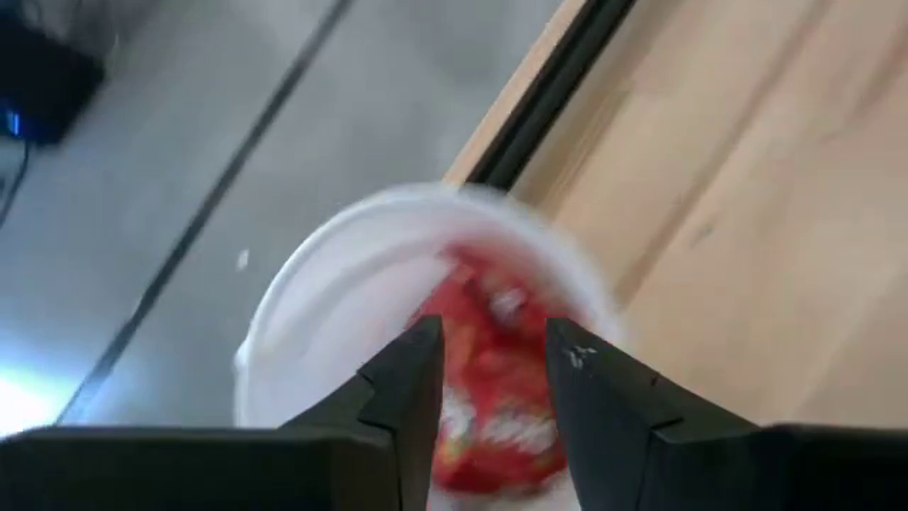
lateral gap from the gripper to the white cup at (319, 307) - left by 7 cm
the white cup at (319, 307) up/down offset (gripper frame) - down by 4 cm
